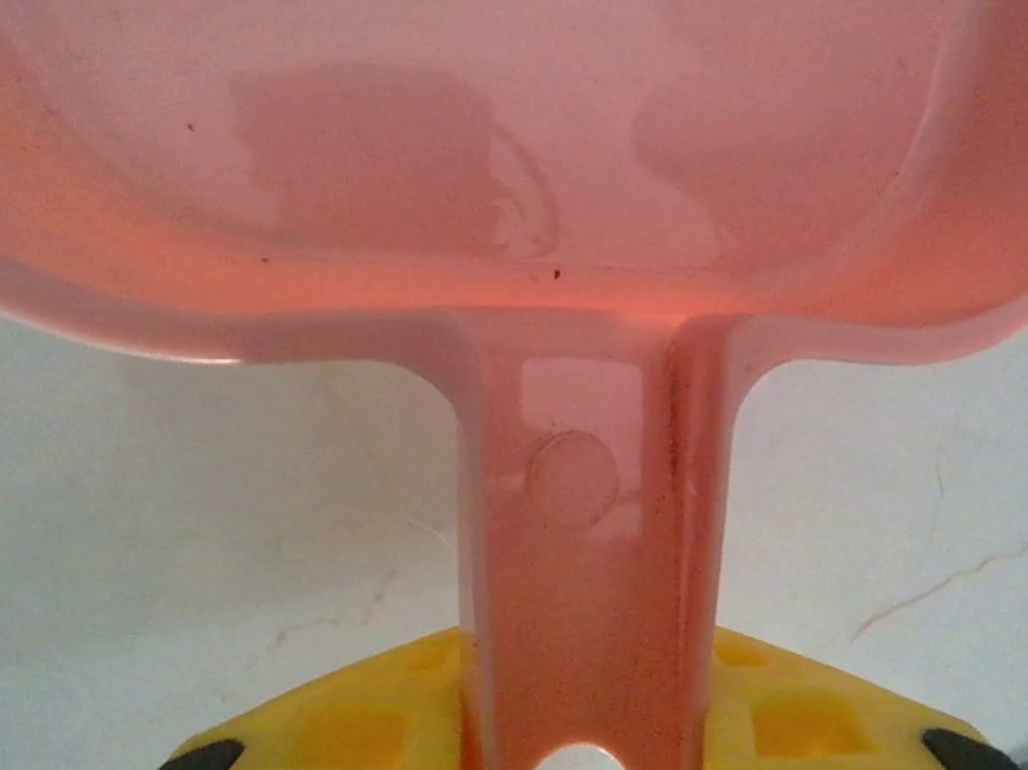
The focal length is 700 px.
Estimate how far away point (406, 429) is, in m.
0.104
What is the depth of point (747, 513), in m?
0.133
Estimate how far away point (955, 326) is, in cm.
7.5
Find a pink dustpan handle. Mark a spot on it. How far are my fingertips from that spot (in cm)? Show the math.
Where the fingertips would meet: pixel (581, 661), depth ≈ 9.4 cm
Pink dustpan handle: pixel (594, 418), depth ≈ 6.9 cm
Ahead = object depth - fingertip depth = 6.9 - 9.4 = -2.5 cm
Right of the fingertips ≈ 0.1 cm
Down from the fingertips ≈ -3.3 cm
Straight-line distance = sqrt(ahead^2 + right^2 + down^2) = sqrt((-2.5)^2 + 0.1^2 + (-3.3)^2) = 4.1 cm
